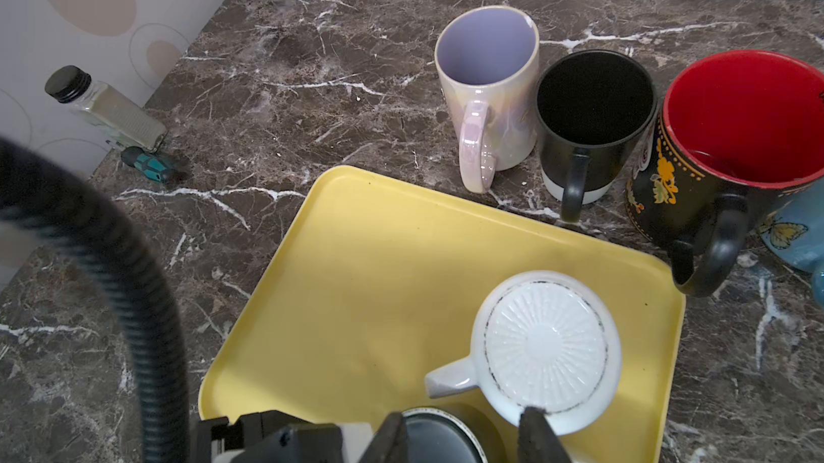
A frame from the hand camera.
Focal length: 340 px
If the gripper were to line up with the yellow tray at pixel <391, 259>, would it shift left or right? left
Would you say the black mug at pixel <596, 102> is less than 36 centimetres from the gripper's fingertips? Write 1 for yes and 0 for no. 1
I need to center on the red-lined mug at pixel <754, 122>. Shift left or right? right
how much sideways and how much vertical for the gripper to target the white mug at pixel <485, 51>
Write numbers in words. right by three centimetres / up by nine centimetres
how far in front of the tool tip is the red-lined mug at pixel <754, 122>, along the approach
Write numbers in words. twenty centimetres
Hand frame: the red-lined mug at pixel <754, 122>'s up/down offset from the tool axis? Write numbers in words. up by four centimetres
